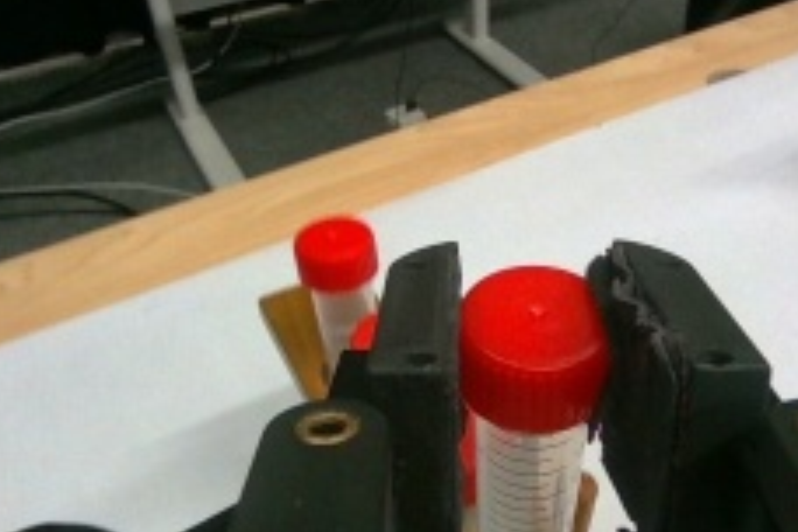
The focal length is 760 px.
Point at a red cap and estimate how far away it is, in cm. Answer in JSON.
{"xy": [334, 250], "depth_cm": 19.2}
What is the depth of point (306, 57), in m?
1.977
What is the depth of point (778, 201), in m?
0.427
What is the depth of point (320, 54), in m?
1.986
